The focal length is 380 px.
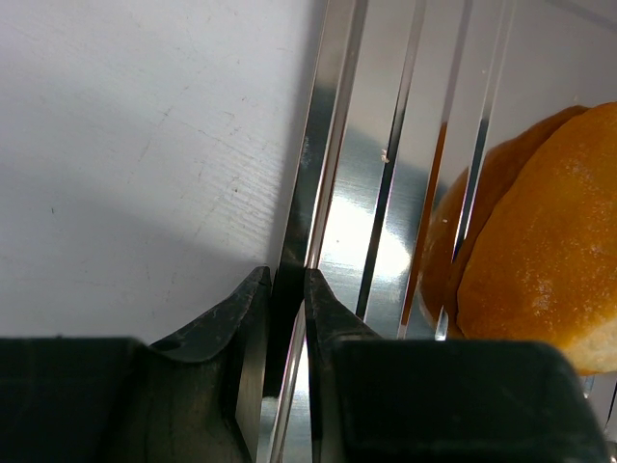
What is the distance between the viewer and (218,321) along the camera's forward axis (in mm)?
92

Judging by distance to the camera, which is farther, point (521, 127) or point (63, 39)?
point (521, 127)

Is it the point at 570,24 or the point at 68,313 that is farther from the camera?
the point at 570,24

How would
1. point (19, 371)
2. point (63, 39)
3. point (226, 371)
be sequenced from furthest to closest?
point (63, 39) > point (226, 371) > point (19, 371)

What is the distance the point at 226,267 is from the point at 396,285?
7.5 centimetres

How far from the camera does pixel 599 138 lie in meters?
0.15

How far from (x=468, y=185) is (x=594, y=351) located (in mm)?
81

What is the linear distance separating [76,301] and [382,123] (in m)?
0.14

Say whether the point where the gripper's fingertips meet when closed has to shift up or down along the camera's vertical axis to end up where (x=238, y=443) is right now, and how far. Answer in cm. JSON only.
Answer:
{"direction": "down", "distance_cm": 2.4}

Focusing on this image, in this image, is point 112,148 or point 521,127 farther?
point 521,127

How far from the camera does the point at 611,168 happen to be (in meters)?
0.14

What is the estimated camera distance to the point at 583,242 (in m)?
0.14

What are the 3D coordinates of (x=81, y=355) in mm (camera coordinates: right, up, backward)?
(-19, -11, -33)

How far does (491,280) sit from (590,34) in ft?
0.41

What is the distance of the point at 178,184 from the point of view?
0.14 m

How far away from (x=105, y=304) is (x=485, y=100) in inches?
7.00

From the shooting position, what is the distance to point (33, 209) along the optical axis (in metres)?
0.13

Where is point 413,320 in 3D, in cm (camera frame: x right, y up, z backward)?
(5.1, -3.9, -17.2)

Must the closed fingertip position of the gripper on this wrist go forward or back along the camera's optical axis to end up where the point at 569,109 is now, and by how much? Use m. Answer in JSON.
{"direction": "forward", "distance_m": 0.027}

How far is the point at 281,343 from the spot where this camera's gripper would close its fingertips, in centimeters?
2.9

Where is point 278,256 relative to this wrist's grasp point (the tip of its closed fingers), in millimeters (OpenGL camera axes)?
(-4, 8, -4)

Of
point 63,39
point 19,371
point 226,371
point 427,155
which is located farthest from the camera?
point 427,155

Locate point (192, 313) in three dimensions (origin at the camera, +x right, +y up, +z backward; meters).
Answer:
(-0.042, -0.030, -0.146)

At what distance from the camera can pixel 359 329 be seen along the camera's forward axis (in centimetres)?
8.6

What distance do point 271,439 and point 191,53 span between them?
0.16m

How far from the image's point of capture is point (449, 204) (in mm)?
169

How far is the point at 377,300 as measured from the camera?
166 mm
